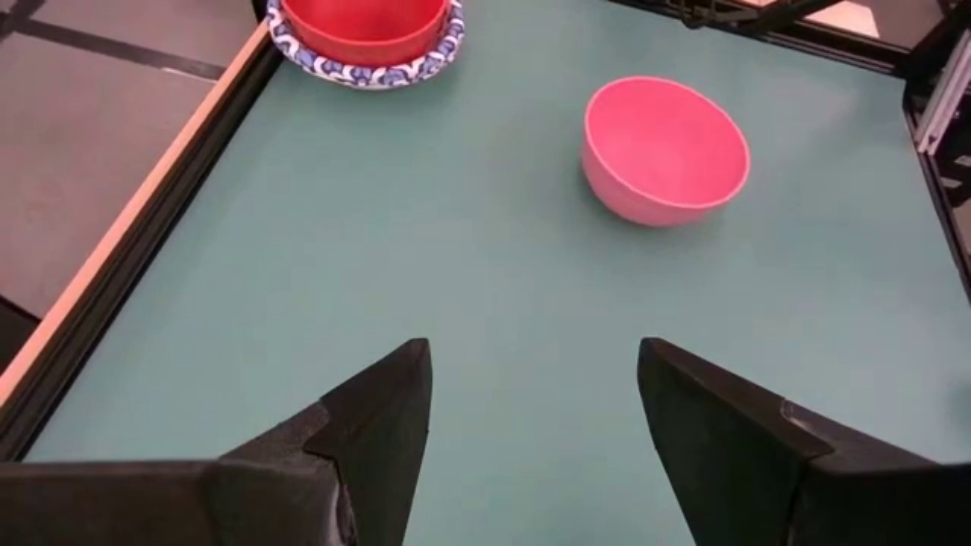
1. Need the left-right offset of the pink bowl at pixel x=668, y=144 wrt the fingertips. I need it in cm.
Seen from the wrist camera, the pink bowl at pixel x=668, y=144 is offset from the fingertips by 16.4 cm right.
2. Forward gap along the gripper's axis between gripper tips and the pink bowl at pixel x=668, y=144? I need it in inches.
The approach-axis offset between the TCP and the pink bowl at pixel x=668, y=144 is 15.9 in.
